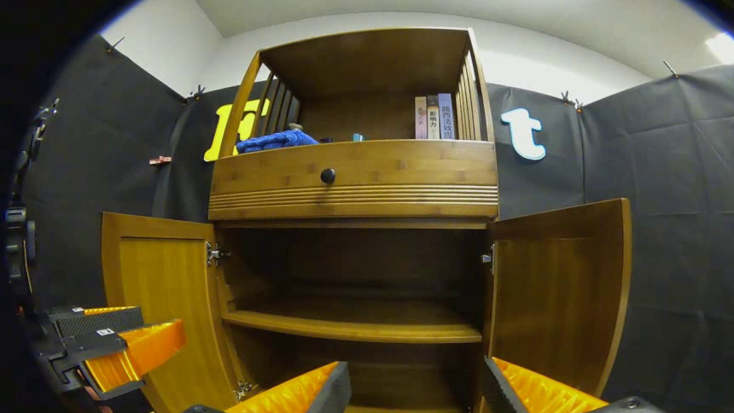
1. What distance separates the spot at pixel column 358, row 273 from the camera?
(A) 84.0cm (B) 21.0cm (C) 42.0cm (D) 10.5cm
A
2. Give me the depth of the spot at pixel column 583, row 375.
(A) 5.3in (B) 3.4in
A
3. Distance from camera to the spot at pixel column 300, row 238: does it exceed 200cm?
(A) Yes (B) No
B
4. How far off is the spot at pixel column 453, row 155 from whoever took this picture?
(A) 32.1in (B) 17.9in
B
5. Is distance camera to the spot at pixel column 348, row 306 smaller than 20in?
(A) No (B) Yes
A
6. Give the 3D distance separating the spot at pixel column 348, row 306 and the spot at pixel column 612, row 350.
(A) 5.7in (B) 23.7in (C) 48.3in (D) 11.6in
B
